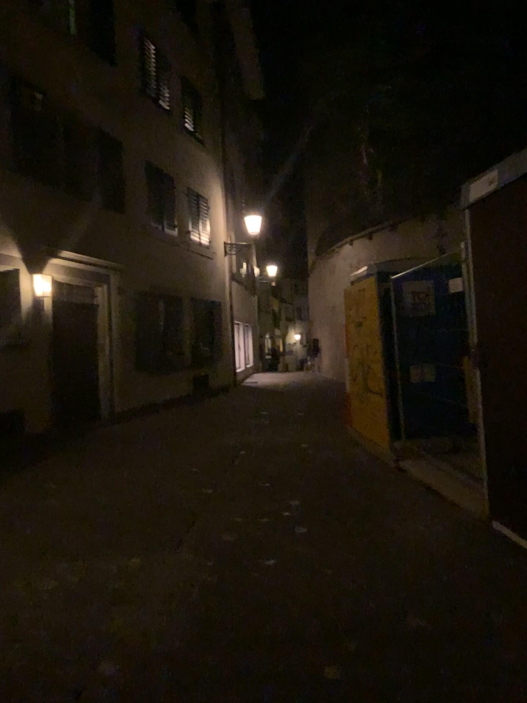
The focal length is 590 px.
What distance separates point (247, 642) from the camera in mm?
2951

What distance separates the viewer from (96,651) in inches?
117

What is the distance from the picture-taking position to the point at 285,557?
402cm

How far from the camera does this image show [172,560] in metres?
4.08

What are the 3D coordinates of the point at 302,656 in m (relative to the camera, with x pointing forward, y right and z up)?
(2.79, 0.19, -1.48)

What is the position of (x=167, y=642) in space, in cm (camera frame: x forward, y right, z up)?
(301, -49, -153)

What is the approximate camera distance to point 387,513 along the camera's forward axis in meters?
4.88

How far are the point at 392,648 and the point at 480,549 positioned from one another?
4.60ft

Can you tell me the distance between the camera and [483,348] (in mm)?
4023

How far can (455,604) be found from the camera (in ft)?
10.4

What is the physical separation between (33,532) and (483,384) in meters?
3.58

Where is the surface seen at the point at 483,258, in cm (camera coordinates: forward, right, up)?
(387, 146, 56)

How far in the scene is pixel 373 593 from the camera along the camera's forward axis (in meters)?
3.37

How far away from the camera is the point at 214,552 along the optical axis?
13.8 feet
